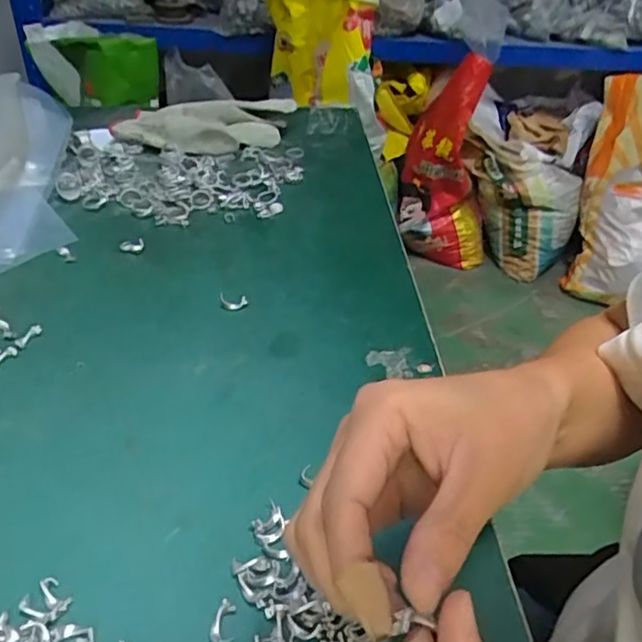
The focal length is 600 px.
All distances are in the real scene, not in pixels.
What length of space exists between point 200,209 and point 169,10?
4.748 feet

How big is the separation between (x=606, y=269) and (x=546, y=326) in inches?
8.99

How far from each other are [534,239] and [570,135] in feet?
1.377

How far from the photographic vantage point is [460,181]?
1.712 m

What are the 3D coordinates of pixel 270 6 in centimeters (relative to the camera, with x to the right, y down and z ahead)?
(-12.3, -75.9, 145.8)

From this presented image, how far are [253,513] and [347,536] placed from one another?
0.538 feet

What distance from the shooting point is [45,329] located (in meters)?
0.435

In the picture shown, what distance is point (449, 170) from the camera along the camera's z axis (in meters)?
1.665

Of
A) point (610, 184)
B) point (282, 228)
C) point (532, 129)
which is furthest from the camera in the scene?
point (532, 129)

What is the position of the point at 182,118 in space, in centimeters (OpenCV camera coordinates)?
(-15.3, -22.3, 66.4)

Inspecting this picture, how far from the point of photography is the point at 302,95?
160.7 centimetres

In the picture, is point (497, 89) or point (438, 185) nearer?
point (438, 185)

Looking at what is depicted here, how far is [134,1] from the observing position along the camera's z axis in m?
1.682

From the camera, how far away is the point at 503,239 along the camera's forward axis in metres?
1.802

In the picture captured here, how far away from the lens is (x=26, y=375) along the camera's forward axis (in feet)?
1.332

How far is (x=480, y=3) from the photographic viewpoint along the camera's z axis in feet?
5.372

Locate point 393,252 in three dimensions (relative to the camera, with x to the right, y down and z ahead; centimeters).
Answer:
(6.4, -6.0, 53.6)

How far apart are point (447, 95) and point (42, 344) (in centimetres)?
144.5

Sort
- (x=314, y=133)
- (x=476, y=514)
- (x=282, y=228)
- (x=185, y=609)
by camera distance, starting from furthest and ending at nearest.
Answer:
(x=314, y=133) → (x=282, y=228) → (x=185, y=609) → (x=476, y=514)

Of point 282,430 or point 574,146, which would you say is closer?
point 282,430

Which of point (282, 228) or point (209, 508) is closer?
point (209, 508)

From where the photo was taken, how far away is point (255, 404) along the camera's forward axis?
396 mm

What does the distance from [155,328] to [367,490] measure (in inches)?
11.68
